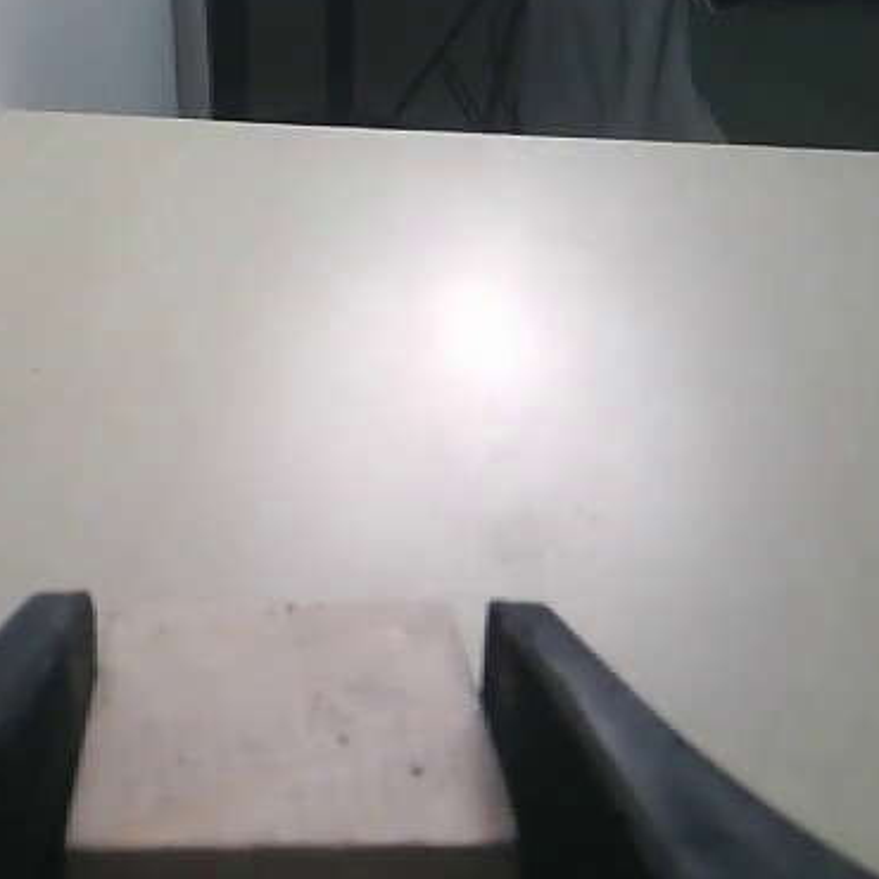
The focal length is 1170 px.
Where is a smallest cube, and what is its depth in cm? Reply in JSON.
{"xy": [226, 804], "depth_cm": 7.8}
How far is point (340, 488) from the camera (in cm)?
52.2
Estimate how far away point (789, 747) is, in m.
0.41
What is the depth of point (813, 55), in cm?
222.7
